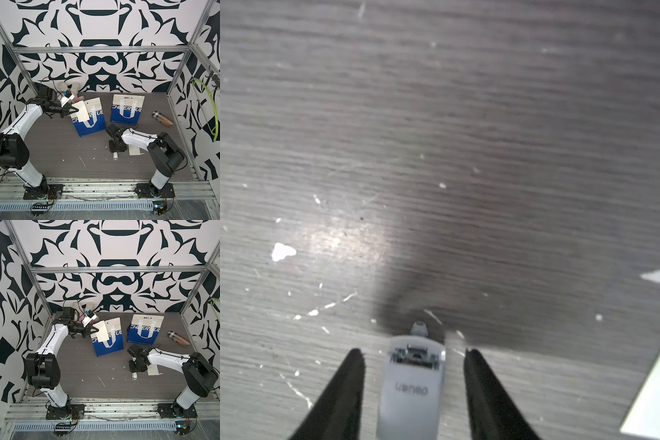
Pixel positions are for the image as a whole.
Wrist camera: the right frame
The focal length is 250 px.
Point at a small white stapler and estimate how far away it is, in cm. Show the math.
Pixel: (412, 388)
Edges: (382, 378), (444, 385)
Size in the image = sqrt((444 - 382)**2 + (385 - 378)**2) = 62 px
Real size ~ 2.1 cm
Distance from the camera = focal length * real size / size in the image = 250 * 2.1 / 62 = 8.5 cm
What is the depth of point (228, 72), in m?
0.076
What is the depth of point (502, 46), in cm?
6.6
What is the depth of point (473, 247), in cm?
8.6
